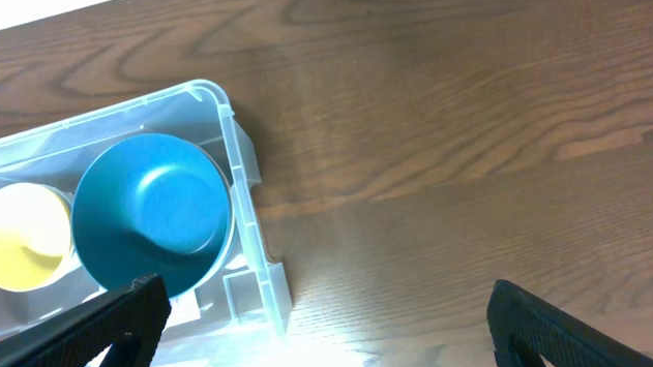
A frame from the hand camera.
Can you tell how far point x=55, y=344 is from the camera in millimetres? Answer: 62
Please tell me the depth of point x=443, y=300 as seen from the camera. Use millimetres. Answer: 395
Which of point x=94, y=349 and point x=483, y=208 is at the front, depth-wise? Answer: point x=94, y=349
